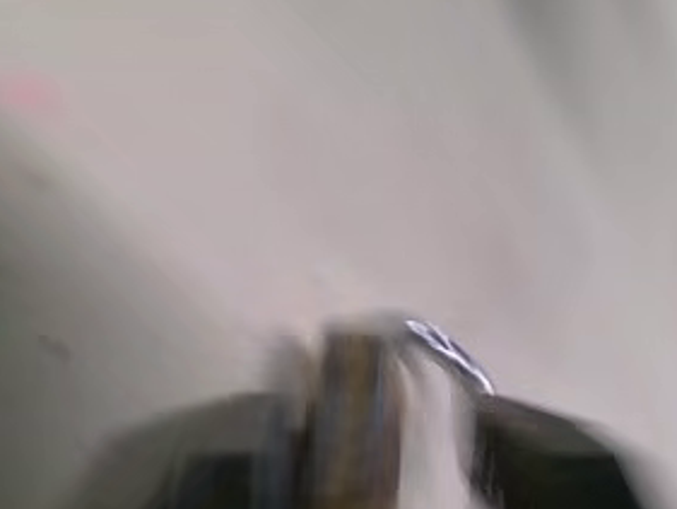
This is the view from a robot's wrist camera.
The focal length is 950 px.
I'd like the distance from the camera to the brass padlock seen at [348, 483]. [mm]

96 mm.

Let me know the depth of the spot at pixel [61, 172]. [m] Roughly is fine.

About 0.10 m.

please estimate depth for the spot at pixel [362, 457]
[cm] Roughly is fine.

Approximately 10 cm.

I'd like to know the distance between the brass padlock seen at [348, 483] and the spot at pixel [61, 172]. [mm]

approx 43 mm

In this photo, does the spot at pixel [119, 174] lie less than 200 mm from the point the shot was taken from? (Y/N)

Y.

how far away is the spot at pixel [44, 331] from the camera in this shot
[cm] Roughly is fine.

Roughly 9 cm.

